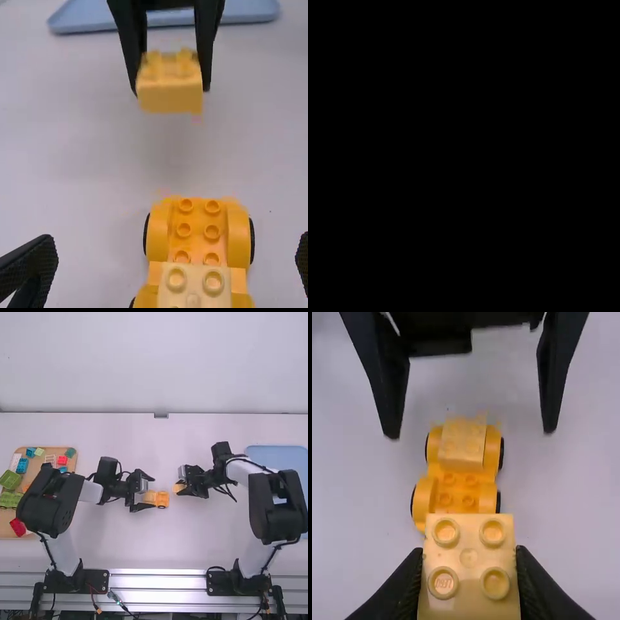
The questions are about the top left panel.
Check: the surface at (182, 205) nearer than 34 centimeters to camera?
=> yes
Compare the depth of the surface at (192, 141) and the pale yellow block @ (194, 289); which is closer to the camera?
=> the pale yellow block @ (194, 289)
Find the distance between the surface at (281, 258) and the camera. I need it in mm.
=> approx. 145 millimeters
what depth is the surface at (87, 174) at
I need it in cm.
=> approx. 21.2 centimeters
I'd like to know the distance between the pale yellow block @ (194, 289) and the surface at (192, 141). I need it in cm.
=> approx. 13.6 centimeters
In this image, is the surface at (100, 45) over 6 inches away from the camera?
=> yes
